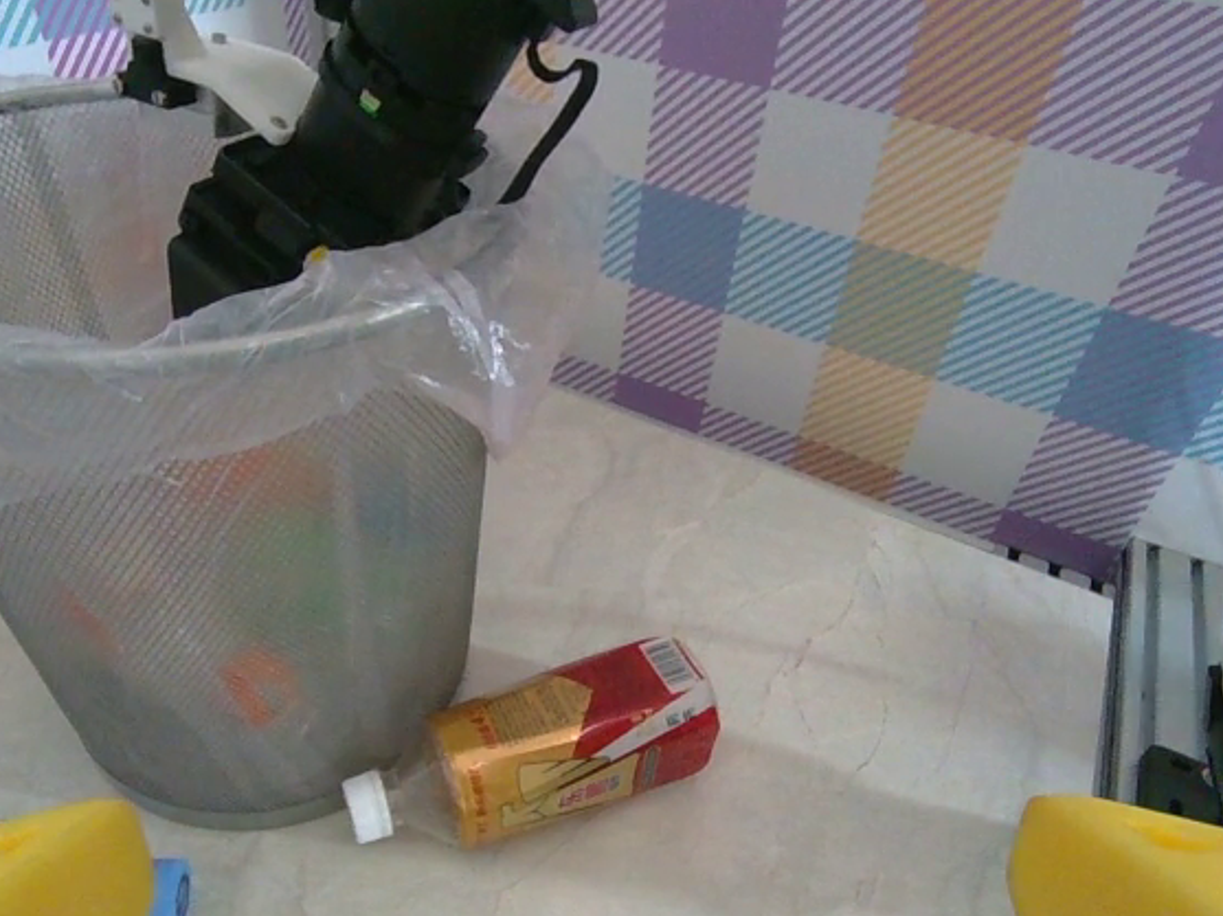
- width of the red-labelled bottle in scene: 0.067 m
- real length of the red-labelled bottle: 0.180 m
